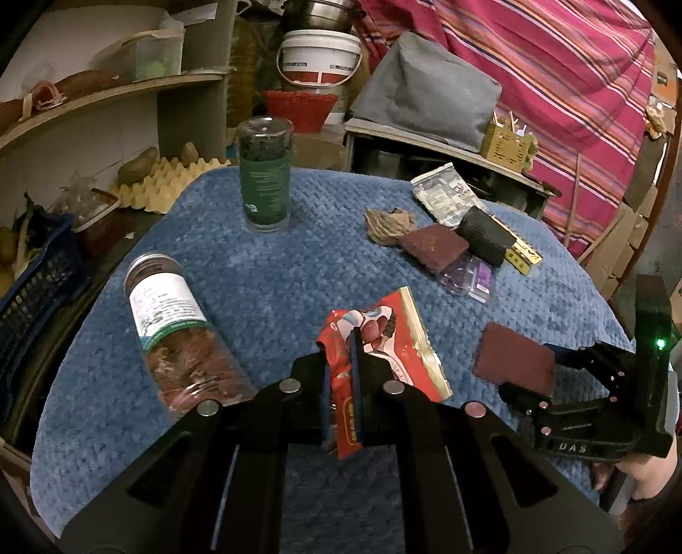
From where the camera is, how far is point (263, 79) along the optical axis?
78.0 centimetres

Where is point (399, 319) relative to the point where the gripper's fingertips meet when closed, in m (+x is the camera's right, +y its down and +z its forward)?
(0.036, -0.006, 0.026)

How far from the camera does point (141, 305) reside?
5.31 inches

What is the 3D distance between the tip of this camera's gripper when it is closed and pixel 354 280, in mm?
129

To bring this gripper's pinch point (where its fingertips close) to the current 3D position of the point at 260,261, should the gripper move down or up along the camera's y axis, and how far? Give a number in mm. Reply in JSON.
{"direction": "up", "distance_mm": 45}

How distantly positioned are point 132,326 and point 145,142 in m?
0.725

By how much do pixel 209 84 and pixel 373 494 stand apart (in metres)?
0.850

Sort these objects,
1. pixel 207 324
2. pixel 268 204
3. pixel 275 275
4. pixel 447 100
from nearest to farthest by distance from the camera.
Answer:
pixel 207 324
pixel 275 275
pixel 268 204
pixel 447 100

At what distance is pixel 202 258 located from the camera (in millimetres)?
248

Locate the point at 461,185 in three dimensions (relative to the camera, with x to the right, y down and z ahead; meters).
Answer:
(0.195, -0.140, 0.379)

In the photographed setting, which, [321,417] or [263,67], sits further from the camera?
[263,67]

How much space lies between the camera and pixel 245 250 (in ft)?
0.876

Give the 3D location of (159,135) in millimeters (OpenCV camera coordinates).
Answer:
(-582, -438, 613)

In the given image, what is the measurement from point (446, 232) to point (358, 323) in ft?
0.754

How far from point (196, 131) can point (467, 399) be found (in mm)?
846

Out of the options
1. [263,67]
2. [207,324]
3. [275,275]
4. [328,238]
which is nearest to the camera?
[207,324]

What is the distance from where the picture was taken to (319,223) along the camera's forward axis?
325 mm

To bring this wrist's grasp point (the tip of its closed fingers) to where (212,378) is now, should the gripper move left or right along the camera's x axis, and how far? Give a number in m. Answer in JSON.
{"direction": "left", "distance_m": 0.069}

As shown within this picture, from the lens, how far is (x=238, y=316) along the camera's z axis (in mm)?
202

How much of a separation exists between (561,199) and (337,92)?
1.302 meters

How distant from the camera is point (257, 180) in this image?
246mm

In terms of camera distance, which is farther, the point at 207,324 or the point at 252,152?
the point at 252,152

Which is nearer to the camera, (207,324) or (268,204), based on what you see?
(207,324)

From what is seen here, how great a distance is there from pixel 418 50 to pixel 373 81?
8.31 inches

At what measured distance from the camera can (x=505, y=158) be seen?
0.706 meters

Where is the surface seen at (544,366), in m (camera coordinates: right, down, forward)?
(0.187, 0.088, 0.177)

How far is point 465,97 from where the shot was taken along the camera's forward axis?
25.32 inches
